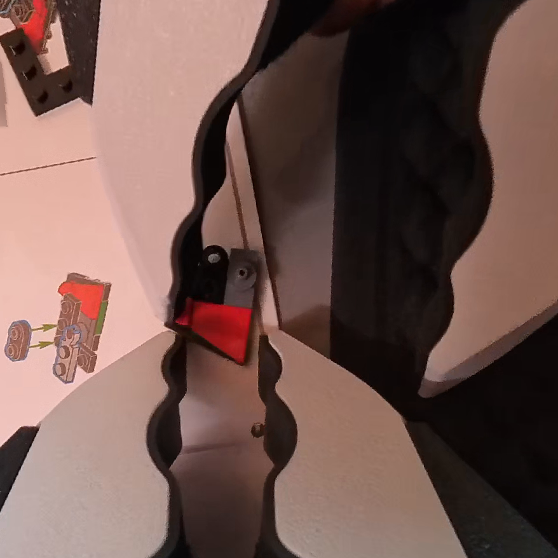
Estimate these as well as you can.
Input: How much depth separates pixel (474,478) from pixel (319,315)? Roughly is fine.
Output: 7 centimetres
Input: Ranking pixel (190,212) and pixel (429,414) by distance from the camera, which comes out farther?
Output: pixel (429,414)
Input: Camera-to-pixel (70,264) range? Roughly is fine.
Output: 15 centimetres
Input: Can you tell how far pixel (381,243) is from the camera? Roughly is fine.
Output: 14 centimetres
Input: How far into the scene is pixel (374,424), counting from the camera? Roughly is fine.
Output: 9 centimetres
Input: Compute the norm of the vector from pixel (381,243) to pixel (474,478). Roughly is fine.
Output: 7 centimetres
